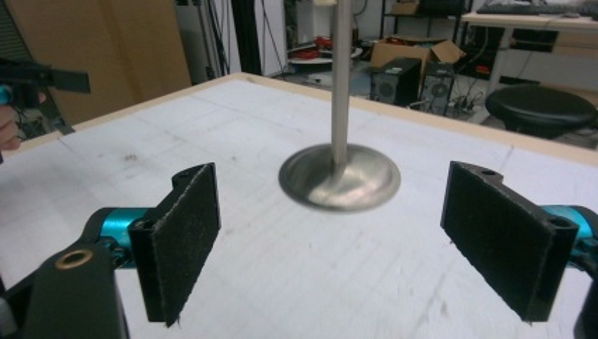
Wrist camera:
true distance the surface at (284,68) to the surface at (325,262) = 2.918 m
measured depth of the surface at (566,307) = 0.222 m
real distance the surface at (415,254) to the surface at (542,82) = 1.875 m
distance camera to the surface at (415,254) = 0.270 m
